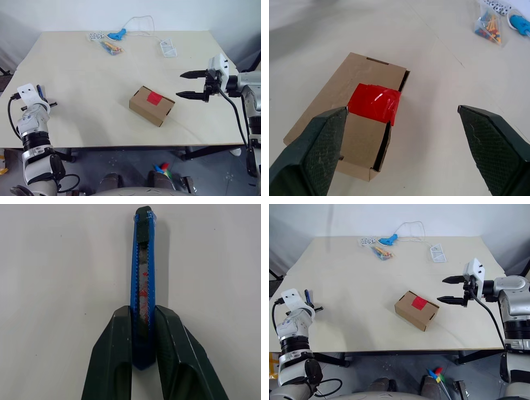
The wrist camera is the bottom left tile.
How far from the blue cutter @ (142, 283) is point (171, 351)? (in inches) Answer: Approximately 1.8 in.
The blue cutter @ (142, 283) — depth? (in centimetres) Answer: Close to 9.8 cm.
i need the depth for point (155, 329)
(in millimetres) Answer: I'd estimate 86 mm.
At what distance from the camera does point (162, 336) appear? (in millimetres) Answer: It's roughly 75 mm from the lens.
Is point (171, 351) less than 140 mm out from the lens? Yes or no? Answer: yes
